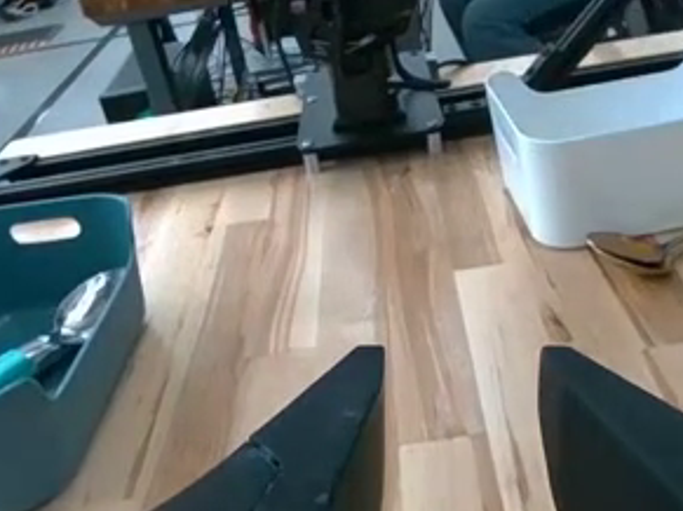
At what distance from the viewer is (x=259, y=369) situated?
0.446m

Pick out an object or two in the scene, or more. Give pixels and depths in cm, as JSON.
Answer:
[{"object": "white container", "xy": [653, 127], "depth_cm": 43.6}, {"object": "teal-handled spoon", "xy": [24, 359], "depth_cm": 44.9}]

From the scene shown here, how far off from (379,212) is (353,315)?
0.125 m

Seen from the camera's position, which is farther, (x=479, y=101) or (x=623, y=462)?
(x=479, y=101)

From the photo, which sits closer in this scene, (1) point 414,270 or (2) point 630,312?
(2) point 630,312

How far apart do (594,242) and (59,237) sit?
1.140 feet

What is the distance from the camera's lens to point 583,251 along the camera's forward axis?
48.1 centimetres

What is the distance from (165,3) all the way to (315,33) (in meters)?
1.083

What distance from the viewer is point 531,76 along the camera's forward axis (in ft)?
1.984

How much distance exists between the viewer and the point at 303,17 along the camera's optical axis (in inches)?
24.77

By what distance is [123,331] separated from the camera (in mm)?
467

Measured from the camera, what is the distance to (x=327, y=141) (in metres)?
0.653

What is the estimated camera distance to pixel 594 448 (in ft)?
0.269

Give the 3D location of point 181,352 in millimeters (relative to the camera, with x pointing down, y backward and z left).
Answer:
(60, -475, 96)

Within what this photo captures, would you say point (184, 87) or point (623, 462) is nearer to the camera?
point (623, 462)

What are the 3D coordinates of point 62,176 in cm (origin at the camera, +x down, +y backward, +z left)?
(-7.2, -71.8, 25.4)

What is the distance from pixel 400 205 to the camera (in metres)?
0.579

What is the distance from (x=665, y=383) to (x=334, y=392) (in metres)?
0.331
